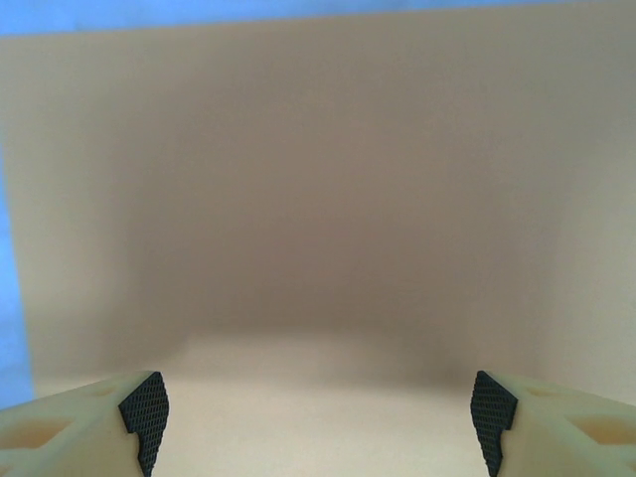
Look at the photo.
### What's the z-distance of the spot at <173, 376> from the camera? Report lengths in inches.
4 in

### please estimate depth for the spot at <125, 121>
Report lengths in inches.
4 in

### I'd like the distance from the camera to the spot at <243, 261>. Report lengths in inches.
4 in

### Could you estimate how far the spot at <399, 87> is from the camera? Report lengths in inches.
4 in

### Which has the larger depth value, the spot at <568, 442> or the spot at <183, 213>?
The spot at <183, 213>

